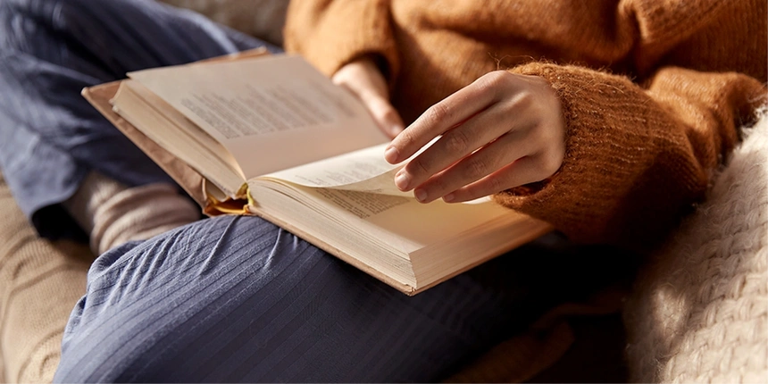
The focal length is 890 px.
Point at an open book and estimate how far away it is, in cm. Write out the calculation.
Position in the image: (301, 165)
Edge pixels: (83, 90), (497, 254)
Apparent span = √((497 − 83)² + (254 − 90)²) = 445 px
True span ≈ 26.0 cm
Distance from the camera = focal length × true span / apparent span = 890 × 26.0 / 445 = 52.0 cm
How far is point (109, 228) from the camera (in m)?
0.603
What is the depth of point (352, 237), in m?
0.460
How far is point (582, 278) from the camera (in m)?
0.621
